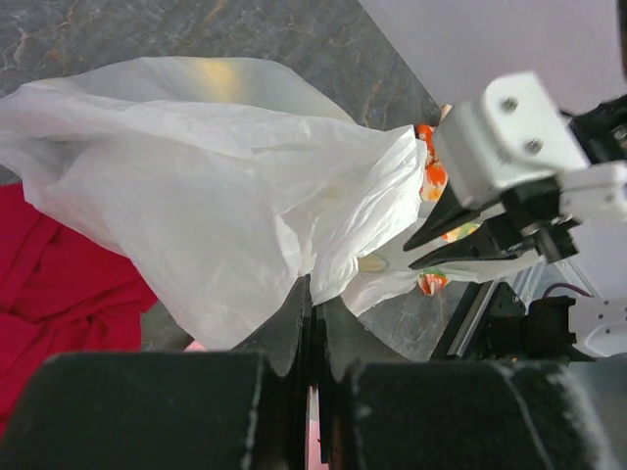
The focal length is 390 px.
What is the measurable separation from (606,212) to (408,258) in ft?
0.646

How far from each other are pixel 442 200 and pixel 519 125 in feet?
0.360

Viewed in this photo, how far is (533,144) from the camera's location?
5.89 inches

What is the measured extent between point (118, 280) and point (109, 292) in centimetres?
1.2

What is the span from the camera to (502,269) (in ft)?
0.903

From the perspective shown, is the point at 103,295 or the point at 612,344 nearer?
the point at 103,295

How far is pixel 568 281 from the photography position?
76.4 centimetres

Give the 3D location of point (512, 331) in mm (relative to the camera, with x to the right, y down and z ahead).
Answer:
(280, 137, 551)

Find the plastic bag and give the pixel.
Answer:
(217, 196)

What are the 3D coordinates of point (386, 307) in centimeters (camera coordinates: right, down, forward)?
(9.1, 9.6, 51.7)

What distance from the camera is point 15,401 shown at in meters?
0.296

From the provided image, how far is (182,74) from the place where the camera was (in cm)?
43.7

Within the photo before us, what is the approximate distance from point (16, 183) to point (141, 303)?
15.0 cm

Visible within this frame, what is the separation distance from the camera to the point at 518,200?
14.7 cm

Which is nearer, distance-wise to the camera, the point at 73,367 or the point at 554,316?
the point at 73,367

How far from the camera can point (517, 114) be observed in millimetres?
151

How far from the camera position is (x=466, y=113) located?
153 mm

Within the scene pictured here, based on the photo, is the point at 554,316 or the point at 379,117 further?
the point at 379,117
